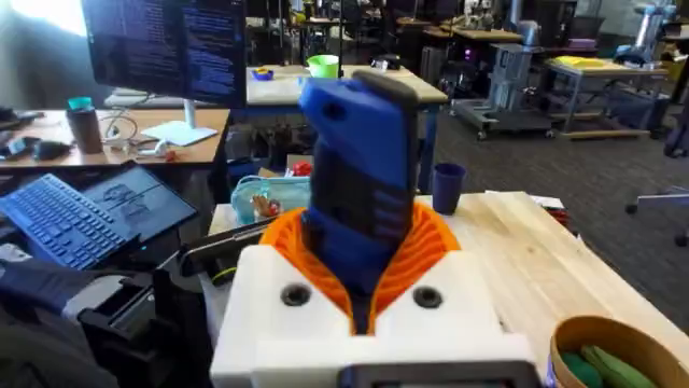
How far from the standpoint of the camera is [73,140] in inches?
56.67

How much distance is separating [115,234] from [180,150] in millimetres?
707

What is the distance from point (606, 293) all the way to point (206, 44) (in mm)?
1318

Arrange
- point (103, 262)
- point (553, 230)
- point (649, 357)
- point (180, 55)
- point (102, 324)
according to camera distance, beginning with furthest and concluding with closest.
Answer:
point (180, 55) → point (553, 230) → point (103, 262) → point (649, 357) → point (102, 324)

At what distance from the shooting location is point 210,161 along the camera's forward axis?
52.96 inches

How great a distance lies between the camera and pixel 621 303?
0.682m

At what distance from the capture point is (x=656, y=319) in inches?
25.47

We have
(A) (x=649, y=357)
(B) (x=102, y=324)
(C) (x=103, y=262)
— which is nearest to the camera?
(B) (x=102, y=324)

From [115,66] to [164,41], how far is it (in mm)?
239

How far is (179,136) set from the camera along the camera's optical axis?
1489mm

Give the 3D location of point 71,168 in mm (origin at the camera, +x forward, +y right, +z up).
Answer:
(1264, -893, 64)

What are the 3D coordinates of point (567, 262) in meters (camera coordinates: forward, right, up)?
(0.780, 0.434, -0.147)

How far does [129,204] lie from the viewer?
857 millimetres

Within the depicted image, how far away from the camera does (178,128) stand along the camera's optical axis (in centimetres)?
155.5

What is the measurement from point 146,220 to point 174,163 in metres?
0.557

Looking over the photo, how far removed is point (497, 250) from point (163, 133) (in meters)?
1.288

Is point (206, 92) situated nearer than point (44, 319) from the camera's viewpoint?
No

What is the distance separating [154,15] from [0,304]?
1214mm

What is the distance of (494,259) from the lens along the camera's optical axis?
78.7cm

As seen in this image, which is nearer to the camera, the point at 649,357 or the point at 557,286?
the point at 649,357

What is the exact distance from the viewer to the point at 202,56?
1353 mm

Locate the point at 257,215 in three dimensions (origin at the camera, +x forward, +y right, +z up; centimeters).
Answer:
(73.6, -17.1, -5.0)
